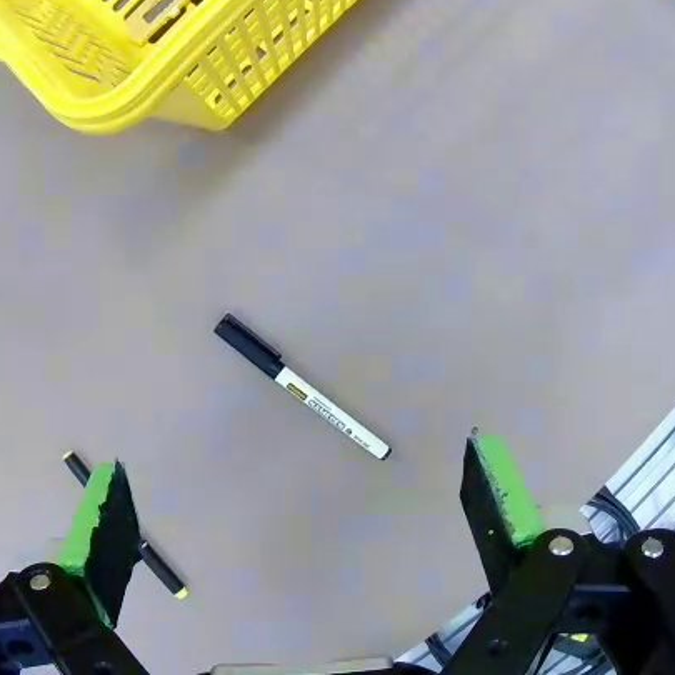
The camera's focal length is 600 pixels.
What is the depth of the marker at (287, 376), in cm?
39.1
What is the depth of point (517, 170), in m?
0.36
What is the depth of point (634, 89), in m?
0.35
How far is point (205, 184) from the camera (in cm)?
39.6
